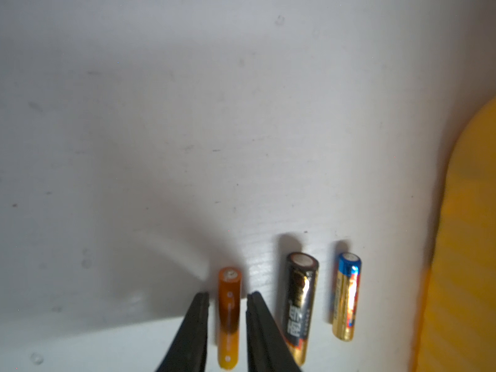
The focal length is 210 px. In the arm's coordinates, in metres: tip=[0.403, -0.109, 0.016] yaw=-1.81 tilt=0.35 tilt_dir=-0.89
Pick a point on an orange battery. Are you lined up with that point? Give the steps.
Orange battery: at (229, 280)
Where the gripper would land: (229, 300)
Offset right in the picture ≈ -0.001 m
Offset up in the picture ≈ 0.012 m
Picture right, in the arm's axes = (cos(yaw), sin(yaw)) = (cos(-1.81), sin(-1.81)) = (-0.237, -0.972)
Picture up, in the arm's axes = (-sin(yaw), cos(yaw)) = (0.972, -0.237)
Move = offset right × picture right + offset up × picture up = -0.001 × (-0.237, -0.972) + 0.012 × (0.972, -0.237) = (0.012, -0.002) m
Target = tip + move = (0.403, -0.109) + (0.012, -0.002) = (0.415, -0.111) m
Distance to move = √(0.012² + (-0.002)²) = 0.012 m
Lined up (within 0.02 m)? 0.012 < 0.02, so yes
